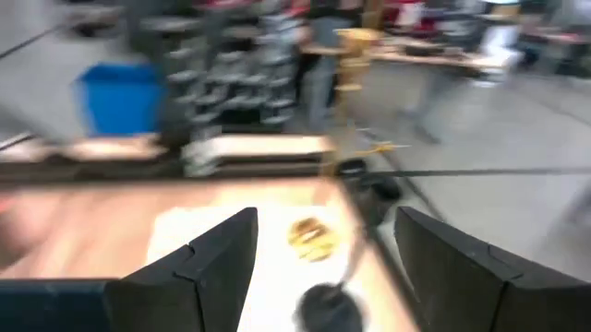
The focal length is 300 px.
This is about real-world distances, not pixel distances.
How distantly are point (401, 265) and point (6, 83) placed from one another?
10.385 feet

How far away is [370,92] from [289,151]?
3.282 m

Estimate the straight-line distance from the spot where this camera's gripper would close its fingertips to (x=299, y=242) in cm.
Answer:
25.5

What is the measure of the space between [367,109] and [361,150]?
3.182 feet

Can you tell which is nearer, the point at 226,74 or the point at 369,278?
the point at 369,278

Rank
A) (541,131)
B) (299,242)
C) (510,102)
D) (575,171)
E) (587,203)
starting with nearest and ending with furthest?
(299,242) < (587,203) < (575,171) < (541,131) < (510,102)

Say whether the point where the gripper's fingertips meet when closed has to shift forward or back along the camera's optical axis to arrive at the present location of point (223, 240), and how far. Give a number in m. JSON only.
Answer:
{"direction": "back", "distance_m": 0.034}

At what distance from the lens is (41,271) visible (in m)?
0.430

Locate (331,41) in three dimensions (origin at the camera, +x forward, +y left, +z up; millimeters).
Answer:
(2142, -260, 917)

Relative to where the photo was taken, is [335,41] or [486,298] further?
[335,41]

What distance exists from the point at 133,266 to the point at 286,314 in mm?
294

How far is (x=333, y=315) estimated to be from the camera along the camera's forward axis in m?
0.282

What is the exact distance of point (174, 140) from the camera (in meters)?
0.568

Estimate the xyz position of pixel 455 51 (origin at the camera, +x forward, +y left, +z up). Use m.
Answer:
(2.665, -1.441, 1.056)

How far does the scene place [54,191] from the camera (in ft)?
1.829

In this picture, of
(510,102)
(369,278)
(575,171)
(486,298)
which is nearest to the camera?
(486,298)

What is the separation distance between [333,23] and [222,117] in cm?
107.3

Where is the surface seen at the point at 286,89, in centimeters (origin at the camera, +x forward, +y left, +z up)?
(238.9, 7.3, 62.7)

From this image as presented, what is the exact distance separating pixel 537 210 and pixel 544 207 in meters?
0.099

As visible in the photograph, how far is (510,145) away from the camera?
3.032 metres

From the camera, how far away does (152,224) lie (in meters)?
0.528

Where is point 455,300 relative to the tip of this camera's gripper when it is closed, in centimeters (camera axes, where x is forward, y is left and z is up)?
(-3.8, -2.8, -1.3)

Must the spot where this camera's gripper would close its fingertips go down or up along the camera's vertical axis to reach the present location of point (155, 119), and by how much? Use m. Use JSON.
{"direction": "up", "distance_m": 0.108}

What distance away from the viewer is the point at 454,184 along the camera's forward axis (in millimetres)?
2311

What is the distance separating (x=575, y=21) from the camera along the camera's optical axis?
14.342 ft

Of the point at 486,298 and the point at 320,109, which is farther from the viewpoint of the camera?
the point at 320,109

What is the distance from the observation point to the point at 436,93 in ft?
9.361
